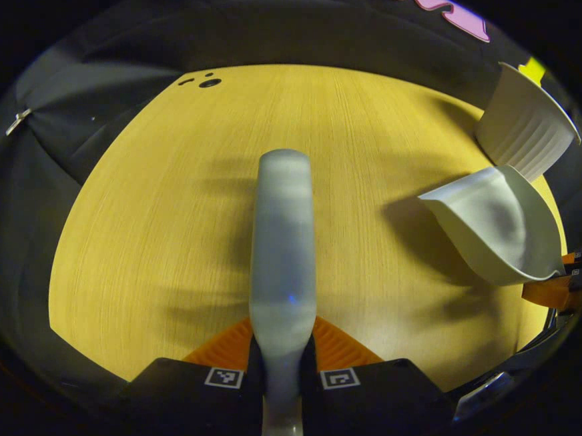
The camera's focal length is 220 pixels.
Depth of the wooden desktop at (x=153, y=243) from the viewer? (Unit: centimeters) Around 19.2 centimeters.
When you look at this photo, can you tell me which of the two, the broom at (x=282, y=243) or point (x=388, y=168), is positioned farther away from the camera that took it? Point (x=388, y=168) lies farther out.
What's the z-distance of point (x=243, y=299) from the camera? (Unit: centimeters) 17.1 centimeters, roughly.
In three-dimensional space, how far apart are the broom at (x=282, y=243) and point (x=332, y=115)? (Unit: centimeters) Looks like 27.8 centimeters.
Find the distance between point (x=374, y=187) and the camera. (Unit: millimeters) Approximately 233 millimeters.
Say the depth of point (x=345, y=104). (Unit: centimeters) Its depth is about 31.4 centimeters.
